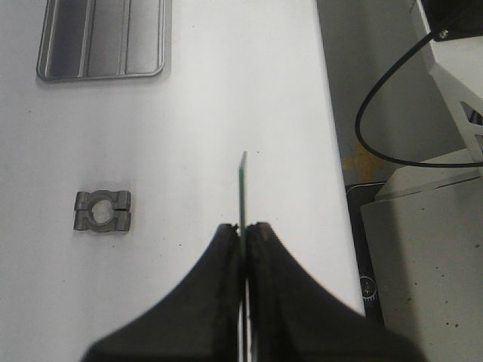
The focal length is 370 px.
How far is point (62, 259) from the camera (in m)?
0.357
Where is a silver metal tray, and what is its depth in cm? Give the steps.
Pixel: (94, 39)
Edge pixels: (41, 40), (164, 40)
Size in the image = 164 - 41 = 123 px
Real size: about 14.1 cm
Depth = focal length * real size / size in the image = 370 * 14.1 / 123 = 42.4 cm
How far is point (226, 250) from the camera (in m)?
0.098
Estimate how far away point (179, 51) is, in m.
0.429
